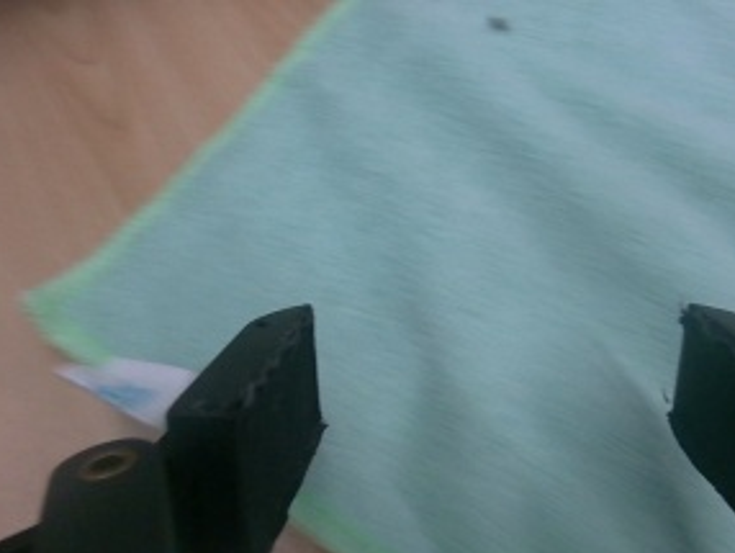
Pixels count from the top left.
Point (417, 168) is 0 millimeters above the work surface.
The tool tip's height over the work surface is 19 millimeters.
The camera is 122 millimeters above the work surface.
